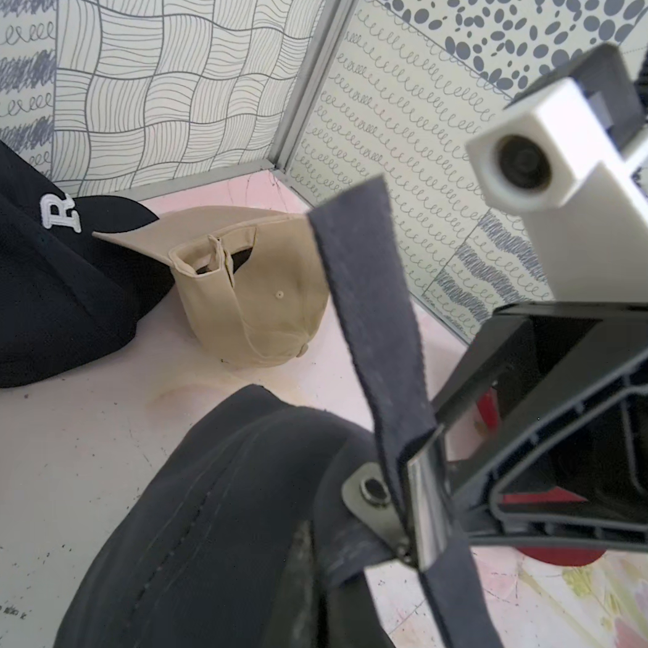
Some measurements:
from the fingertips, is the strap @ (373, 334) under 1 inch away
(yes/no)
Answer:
no
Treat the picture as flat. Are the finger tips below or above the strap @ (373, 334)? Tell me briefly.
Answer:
In the picture, the finger tips are below the strap @ (373, 334).
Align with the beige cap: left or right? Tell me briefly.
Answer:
Easy: left.
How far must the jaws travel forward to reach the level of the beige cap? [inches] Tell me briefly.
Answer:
Roughly 12.9 inches ahead of the tips.
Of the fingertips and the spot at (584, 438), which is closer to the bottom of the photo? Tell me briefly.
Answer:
The fingertips are nearer the bottom of the photo than the spot at (584, 438).
